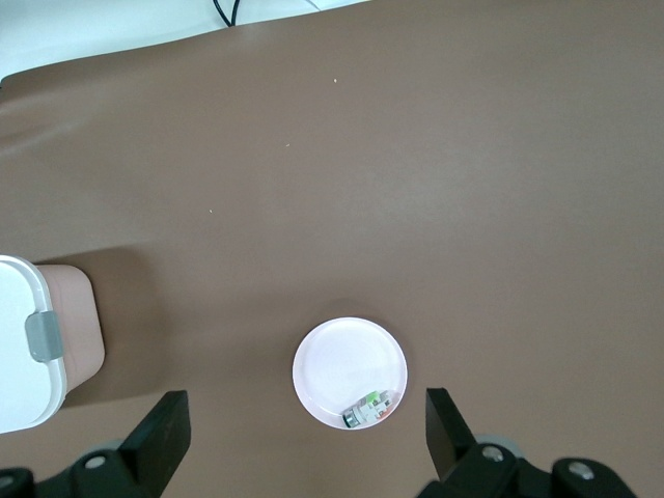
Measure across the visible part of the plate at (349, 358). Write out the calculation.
Real size ≈ 18.4 cm
Opposite edges: (293, 373), (407, 373)
Size in the image = 407 - 293 = 114 px
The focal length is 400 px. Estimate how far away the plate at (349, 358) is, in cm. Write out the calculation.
Distance from the camera = focal length · real size / size in the image = 400 · 18.4 / 114 = 64.6 cm
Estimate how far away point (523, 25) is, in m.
0.62
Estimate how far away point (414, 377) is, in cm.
65.3
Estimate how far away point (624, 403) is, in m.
0.63
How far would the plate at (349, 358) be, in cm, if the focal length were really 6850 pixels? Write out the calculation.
Distance from the camera = focal length · real size / size in the image = 6850 · 18.4 / 114 = 1105.6 cm
